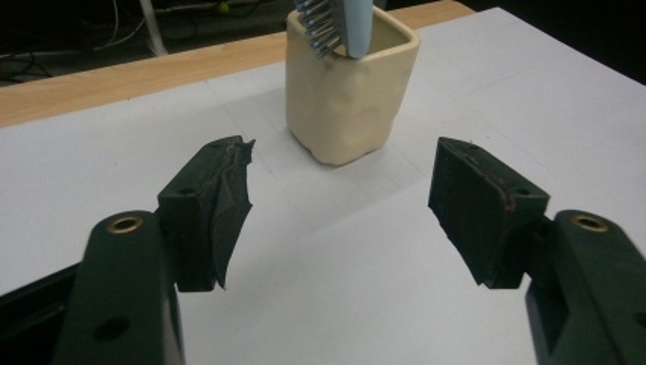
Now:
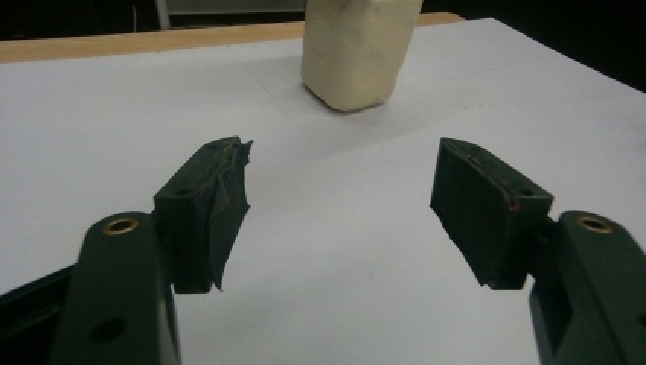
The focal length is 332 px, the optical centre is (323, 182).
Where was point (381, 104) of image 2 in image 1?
[378, 148]
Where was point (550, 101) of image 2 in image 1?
[565, 120]
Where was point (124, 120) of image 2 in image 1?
[91, 204]
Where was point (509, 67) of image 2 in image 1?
[519, 76]
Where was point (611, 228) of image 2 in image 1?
on the gripper
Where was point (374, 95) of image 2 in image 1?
[368, 146]
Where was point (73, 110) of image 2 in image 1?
[34, 195]
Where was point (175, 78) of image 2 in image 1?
[148, 135]
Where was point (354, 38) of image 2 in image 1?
[341, 100]
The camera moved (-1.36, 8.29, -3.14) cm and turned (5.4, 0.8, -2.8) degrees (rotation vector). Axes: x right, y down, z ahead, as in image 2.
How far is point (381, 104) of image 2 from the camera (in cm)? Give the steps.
Match in image 1: (378, 148)
Lens distortion: small
With the camera's turn undone = (378, 148) rotated by (-5.4, -0.8, 2.8) degrees = (374, 182)
Shift in y = 182 − 104 = 78 px
Pixels from centre = 182 − 182 = 0 px
Depth = (focal length × move down − pixels from centre × move ahead) / shift = (332 × 8.29 − 0 × (-3.14)) / 78 = (2752.28 − 0) / 78 = 2752.28 / 78 = 35.3 cm
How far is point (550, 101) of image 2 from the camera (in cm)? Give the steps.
Match in image 1: (565, 120)
Lens distortion: small
With the camera's turn undone = (565, 120) rotated by (-5.4, -0.8, 2.8) degrees = (557, 164)
Shift in y = 164 − 101 = 63 px
Pixels from centre = 164 − 182 = -18 px
Depth = (focal length × move down − pixels from centre × move ahead) / shift = (332 × 8.29 − (-18) × (-3.14)) / 63 = (2752.28 − 56.52) / 63 = 2695.76 / 63 = 42.8 cm
